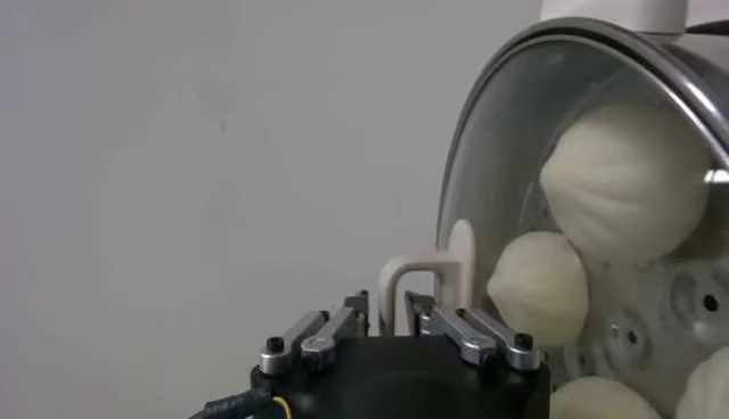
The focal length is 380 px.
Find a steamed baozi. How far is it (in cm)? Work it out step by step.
Pixel: (538, 282)
Opposite edges: (514, 241), (570, 340)
Apparent size = √((570 - 514)² + (340 - 241)²) = 114 px
Actual size ≈ 7.1 cm
Distance from the camera = focal length × actual size / apparent size = 380 × 7.1 / 114 = 23.7 cm
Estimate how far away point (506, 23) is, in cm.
45.4
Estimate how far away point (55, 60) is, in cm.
43.5
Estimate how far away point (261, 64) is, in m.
0.447
